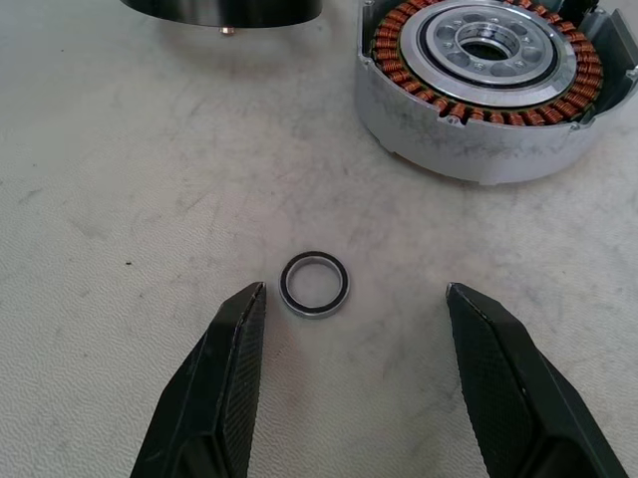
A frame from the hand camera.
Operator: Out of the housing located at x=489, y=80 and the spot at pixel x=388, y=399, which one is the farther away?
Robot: housing located at x=489, y=80
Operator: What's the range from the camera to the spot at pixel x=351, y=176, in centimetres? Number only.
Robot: 13.4
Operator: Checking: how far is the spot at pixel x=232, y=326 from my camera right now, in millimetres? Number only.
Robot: 80
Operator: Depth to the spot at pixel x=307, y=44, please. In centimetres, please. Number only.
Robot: 17.2
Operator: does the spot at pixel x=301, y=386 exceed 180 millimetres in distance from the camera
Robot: no
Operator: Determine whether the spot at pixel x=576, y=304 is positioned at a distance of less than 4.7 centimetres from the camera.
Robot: no
